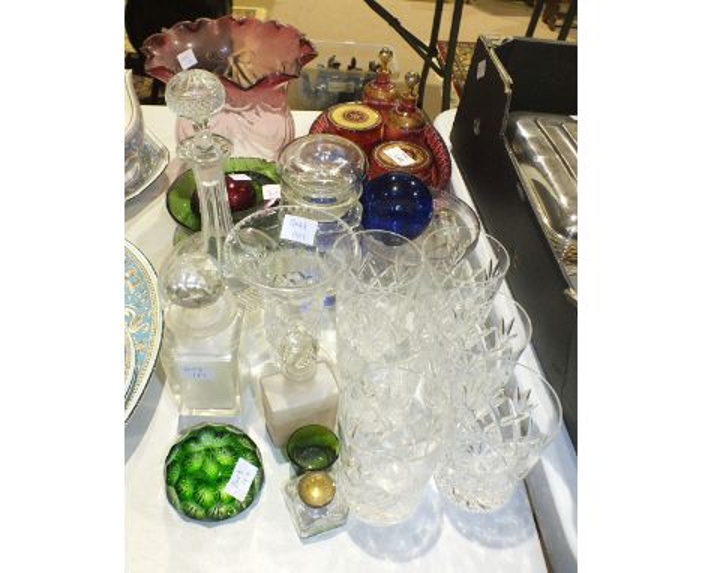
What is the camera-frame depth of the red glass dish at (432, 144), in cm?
103.4
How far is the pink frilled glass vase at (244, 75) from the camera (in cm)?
101.4
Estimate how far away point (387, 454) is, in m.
0.62
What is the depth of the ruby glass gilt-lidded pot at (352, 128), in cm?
100.0
